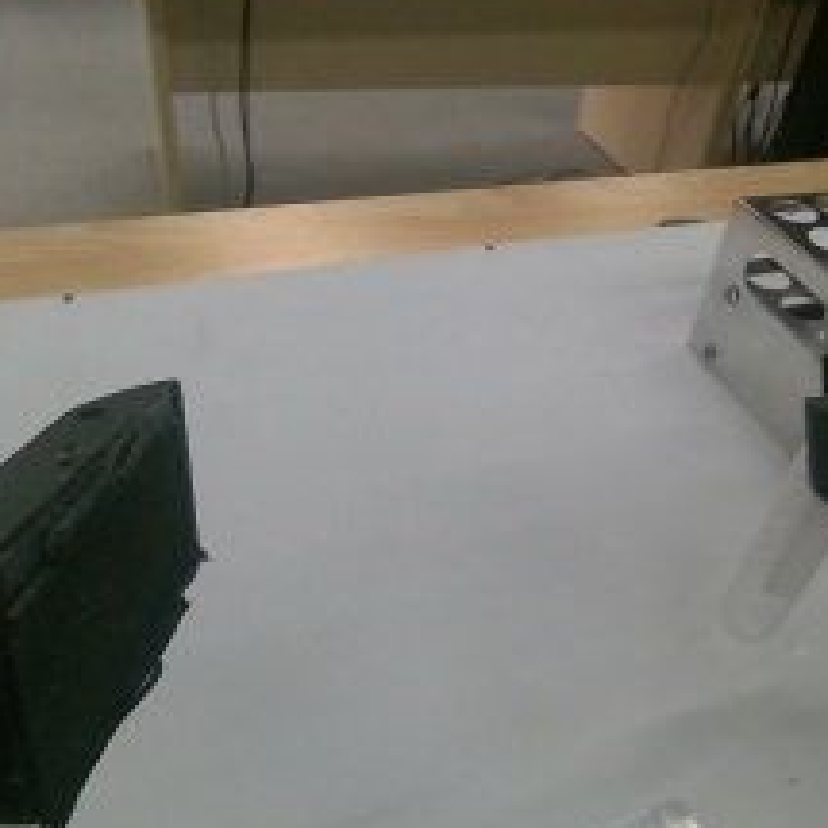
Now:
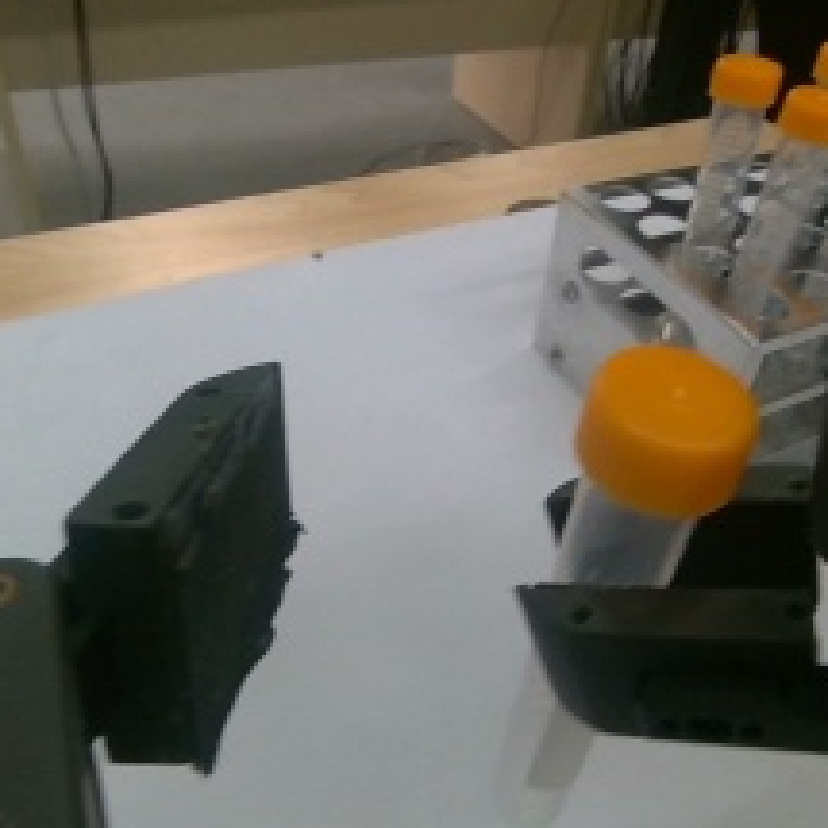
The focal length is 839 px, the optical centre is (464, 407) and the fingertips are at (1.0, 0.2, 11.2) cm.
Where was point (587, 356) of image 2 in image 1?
[741, 354]
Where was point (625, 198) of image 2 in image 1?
[796, 211]
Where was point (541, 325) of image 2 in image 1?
[697, 325]
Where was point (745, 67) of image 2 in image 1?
out of view
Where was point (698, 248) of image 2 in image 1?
out of view
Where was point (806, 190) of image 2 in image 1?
out of view
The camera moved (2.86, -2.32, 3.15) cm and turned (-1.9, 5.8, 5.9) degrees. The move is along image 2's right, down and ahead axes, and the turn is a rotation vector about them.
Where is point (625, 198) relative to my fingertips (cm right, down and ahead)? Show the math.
Match in image 1: (796, 211)
Lens distortion: small
Corrected for the turn = (796, 211) rotated by (1.9, -5.8, -5.9) degrees = (681, 160)
Shift in x = 681 − 625 = 56 px
Pixels from centre = 681 − 464 = 217 px
Depth = (focal length × move right − pixels from centre × move ahead) / shift = (839 × 2.86 − 217 × 3.15) / 56 = (2399.54 − 683.55) / 56 = 1715.99 / 56 = 30.6 cm
Right of the camera = (x − centre x) × depth / focal length = (625 − 464) × 30.6 / 839 = 5.9 cm
Down from the camera = (y − centre y) × depth / focal length = (198 − 407) × 30.6 / 839 = -7.6 cm
Offset = (right, down, depth) − fingertips = (5.9, -7.6, 30.6) − (1.0, 0.2, 11.2) = (4.9, -7.8, 19.4) cm
Would the fingertips close on that exact spot? no
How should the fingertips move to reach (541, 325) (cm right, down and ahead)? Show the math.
Match in image 1: (697, 325)
Lens distortion: small
Corrected for the turn = (697, 325) rotated by (1.9, -5.8, -5.9) degrees = (598, 280)
Shift in x = 598 − 541 = 57 px
Pixels from centre = 598 − 464 = 134 px
Depth = (focal length × move right − pixels from centre × move ahead) / shift = (839 × 2.86 − 134 × 3.15) / 57 = (2399.54 − 422.1) / 57 = 1977.44 / 57 = 34.7 cm
Right of the camera = (x − centre x) × depth / focal length = (541 − 464) × 34.7 / 839 = 3.2 cm
Down from the camera = (y − centre y) × depth / focal length = (325 − 407) × 34.7 / 839 = -3.4 cm
Offset = (right, down, depth) − fingertips = (3.2, -3.4, 34.7) − (1.0, 0.2, 11.2) = (2.2, -3.6, 23.5) cm
Would the fingertips close on that exact spot? no
